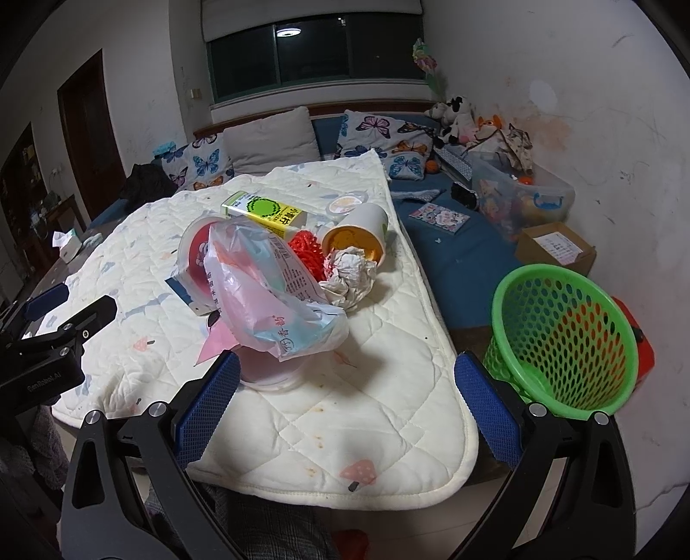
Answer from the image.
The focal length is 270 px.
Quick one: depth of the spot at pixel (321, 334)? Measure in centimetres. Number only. 16.6
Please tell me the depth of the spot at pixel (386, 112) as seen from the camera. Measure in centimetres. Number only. 162.0
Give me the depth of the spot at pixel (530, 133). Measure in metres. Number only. 0.879
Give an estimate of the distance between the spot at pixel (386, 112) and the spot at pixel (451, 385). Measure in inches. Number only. 75.4
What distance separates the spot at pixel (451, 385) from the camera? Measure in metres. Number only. 0.200
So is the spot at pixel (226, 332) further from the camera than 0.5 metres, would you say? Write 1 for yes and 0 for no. 0
